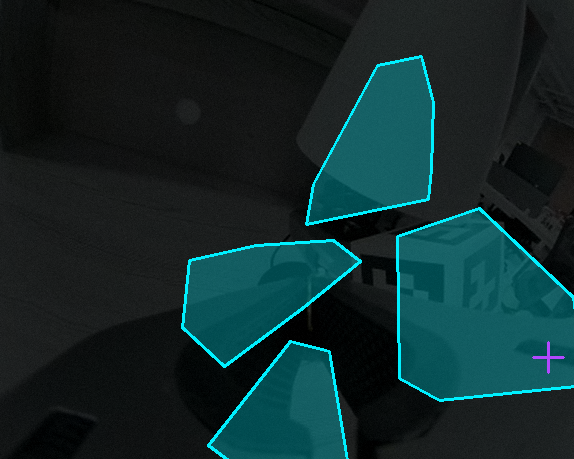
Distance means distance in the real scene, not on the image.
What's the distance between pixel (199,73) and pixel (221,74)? Just about 0.037 metres.
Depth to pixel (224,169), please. About 0.441 metres.
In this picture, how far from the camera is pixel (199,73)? Somewhere near 0.315 metres.
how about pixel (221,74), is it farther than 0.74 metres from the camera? No.
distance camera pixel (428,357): 0.055 metres.
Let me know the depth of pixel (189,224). It's roughly 0.335 metres from the lens.
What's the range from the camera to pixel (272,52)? The camera is 0.301 metres from pixel (272,52).
